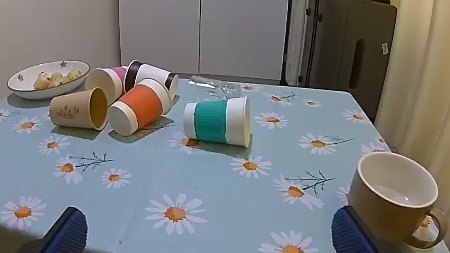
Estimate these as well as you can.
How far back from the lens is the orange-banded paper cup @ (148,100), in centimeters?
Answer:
around 47.2 cm
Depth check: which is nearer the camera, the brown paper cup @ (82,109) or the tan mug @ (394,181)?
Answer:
the tan mug
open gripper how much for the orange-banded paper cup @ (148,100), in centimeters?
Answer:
around 6.0 cm
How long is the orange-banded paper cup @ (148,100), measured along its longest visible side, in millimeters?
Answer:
around 106 mm
